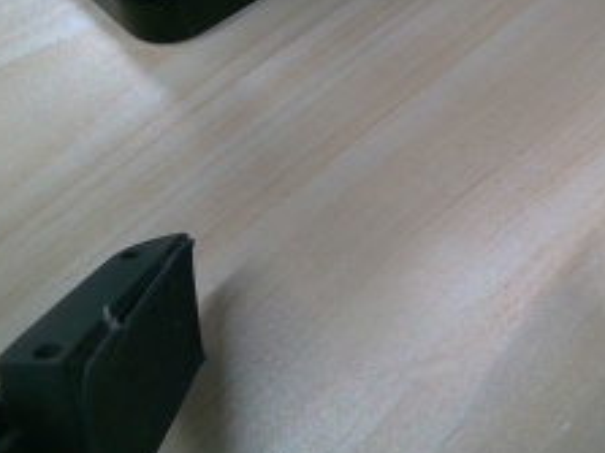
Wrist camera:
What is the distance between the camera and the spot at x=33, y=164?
129 mm.

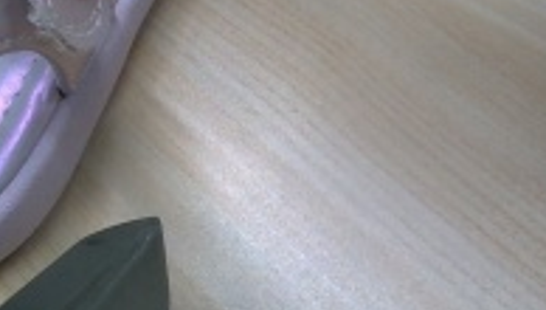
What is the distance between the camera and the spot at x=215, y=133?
124 mm.

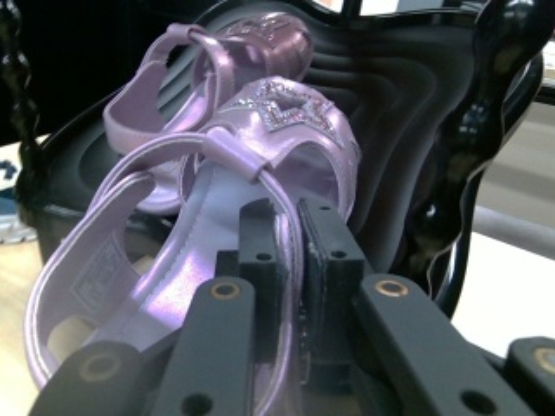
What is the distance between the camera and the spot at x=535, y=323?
344 mm.

